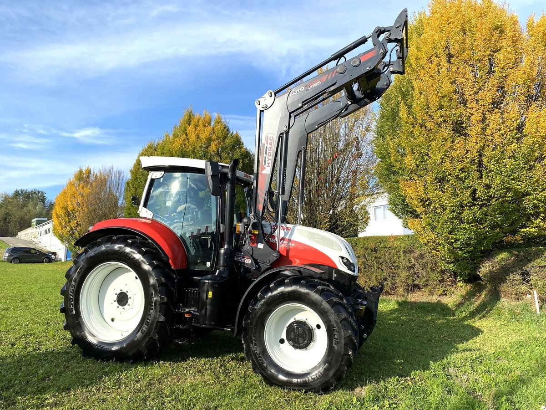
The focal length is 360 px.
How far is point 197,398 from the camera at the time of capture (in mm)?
3367

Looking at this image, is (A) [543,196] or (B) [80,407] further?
(A) [543,196]

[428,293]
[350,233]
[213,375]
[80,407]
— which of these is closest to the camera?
[80,407]

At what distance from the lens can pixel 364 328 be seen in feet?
13.1

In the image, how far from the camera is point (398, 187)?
1041 cm

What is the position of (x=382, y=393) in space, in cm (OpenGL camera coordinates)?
(107, -184, -352)

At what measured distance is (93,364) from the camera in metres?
4.15

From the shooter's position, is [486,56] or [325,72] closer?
[325,72]

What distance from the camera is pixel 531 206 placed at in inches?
298

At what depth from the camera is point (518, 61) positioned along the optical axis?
805cm

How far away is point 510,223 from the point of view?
7961 mm

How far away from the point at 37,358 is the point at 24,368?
0.36m

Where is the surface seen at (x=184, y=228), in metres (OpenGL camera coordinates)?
(-1.16, -0.31, -4.74)

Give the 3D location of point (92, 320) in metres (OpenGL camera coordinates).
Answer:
(-2.31, -1.47, -4.62)

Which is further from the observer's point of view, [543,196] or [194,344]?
[543,196]

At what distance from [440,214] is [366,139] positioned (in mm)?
4003

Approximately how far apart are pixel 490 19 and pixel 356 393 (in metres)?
8.78

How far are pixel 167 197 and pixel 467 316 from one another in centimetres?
652

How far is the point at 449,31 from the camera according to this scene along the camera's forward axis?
8.61m

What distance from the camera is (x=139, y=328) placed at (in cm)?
427

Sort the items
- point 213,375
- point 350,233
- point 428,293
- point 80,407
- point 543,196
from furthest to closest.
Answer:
1. point 350,233
2. point 428,293
3. point 543,196
4. point 213,375
5. point 80,407

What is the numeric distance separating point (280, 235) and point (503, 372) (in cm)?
298

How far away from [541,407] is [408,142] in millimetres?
6623
